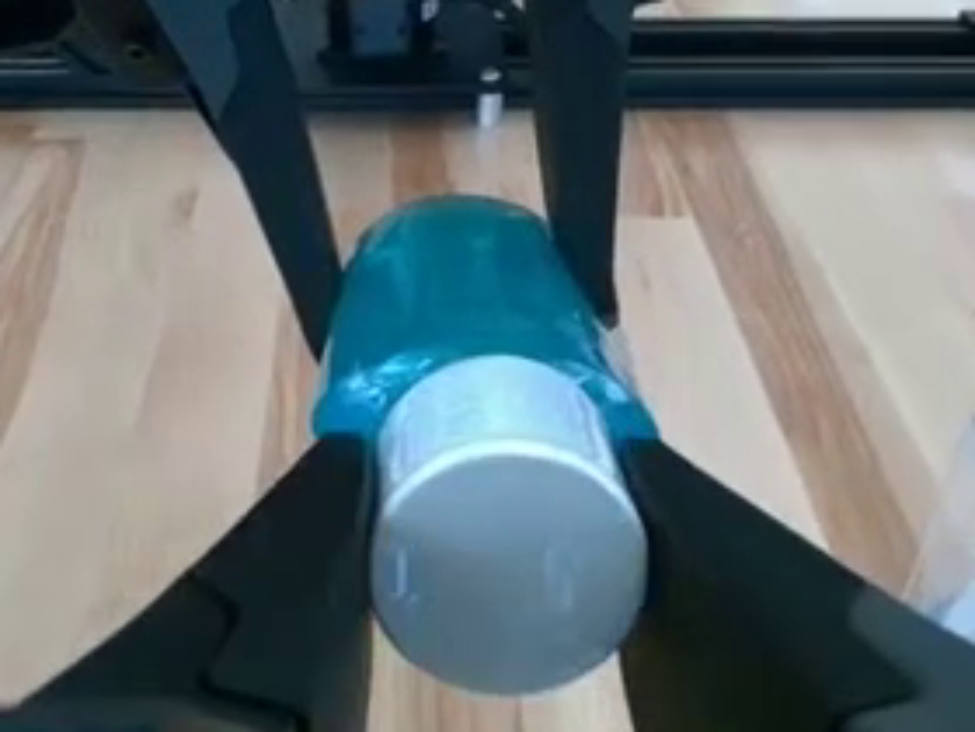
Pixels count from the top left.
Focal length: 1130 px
The bottle @ (471, 385) — depth (cm)? Round it. Spell it out.
Ten centimetres
I'd like to know the width of the white cap @ (510, 535). I need it in cm. Round it. Spell it out.
Two centimetres
What's the distance from my viewpoint to the white cap @ (510, 535) (cm)? Round it. Spell it out.
Nine centimetres
